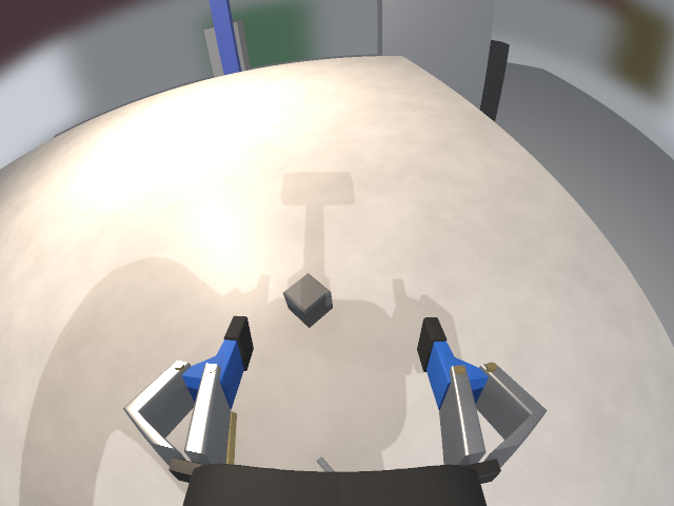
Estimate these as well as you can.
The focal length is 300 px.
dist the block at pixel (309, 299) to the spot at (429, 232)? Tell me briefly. 12.3cm
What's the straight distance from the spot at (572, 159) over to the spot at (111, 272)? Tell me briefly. Roughly 263.6cm in a straight line.
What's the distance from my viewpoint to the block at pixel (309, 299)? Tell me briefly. Depth: 18.5cm.
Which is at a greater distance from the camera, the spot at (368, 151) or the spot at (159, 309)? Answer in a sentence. The spot at (368, 151) lies farther out.
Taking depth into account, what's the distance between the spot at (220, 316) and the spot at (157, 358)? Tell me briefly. Just about 5.8cm.
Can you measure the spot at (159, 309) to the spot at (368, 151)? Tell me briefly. Around 27.3cm, point to point.
